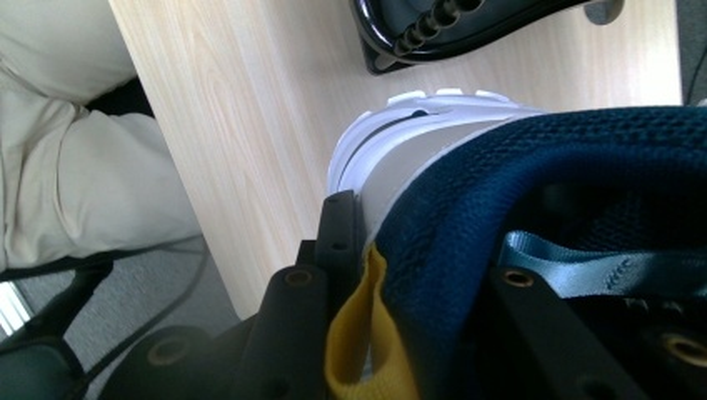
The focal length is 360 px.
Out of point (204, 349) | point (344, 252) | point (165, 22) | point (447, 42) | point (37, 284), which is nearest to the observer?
point (204, 349)

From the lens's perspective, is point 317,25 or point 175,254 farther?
point 175,254

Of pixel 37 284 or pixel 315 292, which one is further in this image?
pixel 37 284

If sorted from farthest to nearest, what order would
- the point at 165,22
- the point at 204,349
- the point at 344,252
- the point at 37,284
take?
1. the point at 37,284
2. the point at 165,22
3. the point at 344,252
4. the point at 204,349

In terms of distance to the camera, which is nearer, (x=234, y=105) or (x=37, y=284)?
(x=234, y=105)

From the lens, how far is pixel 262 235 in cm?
42.5

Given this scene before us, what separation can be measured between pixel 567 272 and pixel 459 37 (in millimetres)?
250

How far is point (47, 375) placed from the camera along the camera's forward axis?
0.420 meters

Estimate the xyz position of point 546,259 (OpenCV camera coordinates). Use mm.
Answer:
(50, 15, 93)

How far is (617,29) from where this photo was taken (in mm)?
411

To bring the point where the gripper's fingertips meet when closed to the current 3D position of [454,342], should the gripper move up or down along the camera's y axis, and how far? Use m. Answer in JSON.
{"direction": "down", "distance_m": 0.020}

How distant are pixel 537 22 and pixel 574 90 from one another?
0.298 feet

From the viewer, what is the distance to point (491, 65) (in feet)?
1.338

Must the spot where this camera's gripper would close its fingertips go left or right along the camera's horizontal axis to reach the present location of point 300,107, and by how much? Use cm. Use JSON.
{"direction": "left", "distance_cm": 6.6}

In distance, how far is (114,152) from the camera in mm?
466

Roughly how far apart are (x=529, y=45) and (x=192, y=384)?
0.463 m

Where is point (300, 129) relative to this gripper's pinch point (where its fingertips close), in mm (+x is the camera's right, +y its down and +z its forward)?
(-66, -85, 290)

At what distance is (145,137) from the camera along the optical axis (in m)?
0.484

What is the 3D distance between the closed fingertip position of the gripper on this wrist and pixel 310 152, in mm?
308

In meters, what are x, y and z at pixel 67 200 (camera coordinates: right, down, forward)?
(-0.358, 0.002, 0.450)

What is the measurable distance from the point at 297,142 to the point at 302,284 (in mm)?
348

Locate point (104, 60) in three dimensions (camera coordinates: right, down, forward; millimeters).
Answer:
(-332, -185, 480)

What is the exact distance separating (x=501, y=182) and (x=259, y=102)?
14.08 inches

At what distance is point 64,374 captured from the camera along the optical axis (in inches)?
16.96

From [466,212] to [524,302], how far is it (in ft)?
0.065

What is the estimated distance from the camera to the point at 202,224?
0.414 metres

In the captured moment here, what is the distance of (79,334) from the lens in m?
1.101
